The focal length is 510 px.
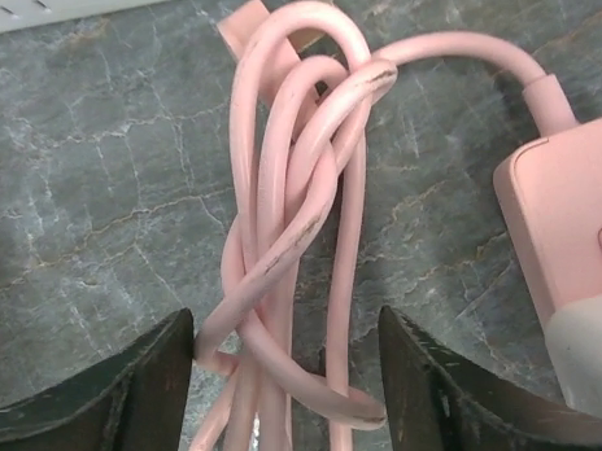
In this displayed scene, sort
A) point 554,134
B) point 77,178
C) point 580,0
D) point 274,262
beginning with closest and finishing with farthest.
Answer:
point 274,262 < point 554,134 < point 580,0 < point 77,178

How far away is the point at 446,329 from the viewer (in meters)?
0.173

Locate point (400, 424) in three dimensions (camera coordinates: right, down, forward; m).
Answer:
(0.023, 0.046, 0.115)

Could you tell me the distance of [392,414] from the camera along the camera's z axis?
12.4 cm

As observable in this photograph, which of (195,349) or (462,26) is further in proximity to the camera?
(462,26)

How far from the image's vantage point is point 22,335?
0.193 m

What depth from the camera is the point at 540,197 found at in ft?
0.467

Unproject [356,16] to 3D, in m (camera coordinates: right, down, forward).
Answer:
(0.019, -0.072, 0.180)

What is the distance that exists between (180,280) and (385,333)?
0.277 feet

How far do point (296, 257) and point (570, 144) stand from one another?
0.083 m

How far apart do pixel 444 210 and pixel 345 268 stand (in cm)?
4.0

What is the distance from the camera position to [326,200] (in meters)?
0.135

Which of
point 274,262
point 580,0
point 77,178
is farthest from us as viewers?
point 77,178

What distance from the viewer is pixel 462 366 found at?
9.7 centimetres

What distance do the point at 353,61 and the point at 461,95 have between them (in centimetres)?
4.7

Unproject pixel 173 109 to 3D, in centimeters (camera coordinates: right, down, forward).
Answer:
(-4.7, -4.2, 18.7)

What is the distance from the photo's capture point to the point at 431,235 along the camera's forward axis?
0.174 m

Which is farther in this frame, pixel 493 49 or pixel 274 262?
pixel 493 49

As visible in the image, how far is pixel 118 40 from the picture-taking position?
19.1 cm

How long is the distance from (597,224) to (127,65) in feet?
0.540

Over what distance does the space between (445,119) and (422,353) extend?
3.83 inches

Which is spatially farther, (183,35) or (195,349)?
(183,35)

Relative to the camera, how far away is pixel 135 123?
0.189 meters
